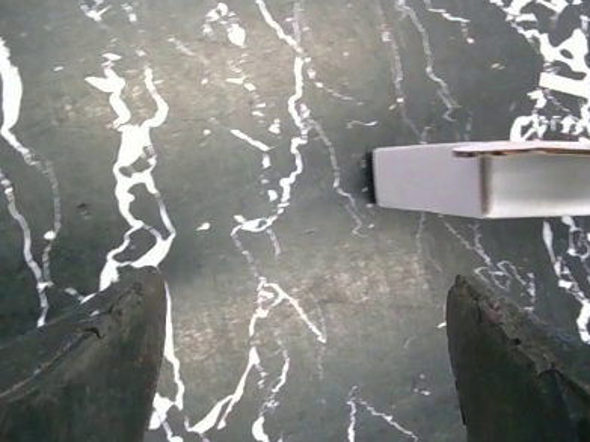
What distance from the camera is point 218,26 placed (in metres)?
0.273

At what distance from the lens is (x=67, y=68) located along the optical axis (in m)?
0.257

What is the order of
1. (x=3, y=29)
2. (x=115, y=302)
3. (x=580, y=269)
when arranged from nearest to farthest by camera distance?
(x=115, y=302)
(x=3, y=29)
(x=580, y=269)

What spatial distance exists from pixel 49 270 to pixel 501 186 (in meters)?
0.174

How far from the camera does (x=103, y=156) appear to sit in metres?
0.263

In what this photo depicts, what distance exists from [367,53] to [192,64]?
7.9 centimetres

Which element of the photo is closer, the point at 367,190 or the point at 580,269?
the point at 367,190

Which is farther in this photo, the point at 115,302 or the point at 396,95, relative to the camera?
the point at 396,95

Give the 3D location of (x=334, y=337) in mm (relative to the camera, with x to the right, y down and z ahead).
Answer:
(18, 52, 296)

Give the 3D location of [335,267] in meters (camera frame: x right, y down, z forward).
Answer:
(0.019, 0.021, 0.294)

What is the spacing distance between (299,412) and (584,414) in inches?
9.10

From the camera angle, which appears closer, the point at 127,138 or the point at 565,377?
the point at 565,377

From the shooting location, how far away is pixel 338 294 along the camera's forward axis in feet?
0.969

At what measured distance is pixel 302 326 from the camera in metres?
0.291

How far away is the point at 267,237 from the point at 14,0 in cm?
13.7

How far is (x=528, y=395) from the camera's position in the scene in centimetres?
9.1

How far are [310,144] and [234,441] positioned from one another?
13.3 cm

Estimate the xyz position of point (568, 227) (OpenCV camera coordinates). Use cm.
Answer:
(14.0, 0.3, 32.9)

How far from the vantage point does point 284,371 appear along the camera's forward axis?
0.290 meters

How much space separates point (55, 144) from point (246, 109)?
3.09 inches

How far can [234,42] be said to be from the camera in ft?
0.903

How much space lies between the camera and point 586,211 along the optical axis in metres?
0.231

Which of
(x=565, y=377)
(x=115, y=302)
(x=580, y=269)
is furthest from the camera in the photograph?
(x=580, y=269)
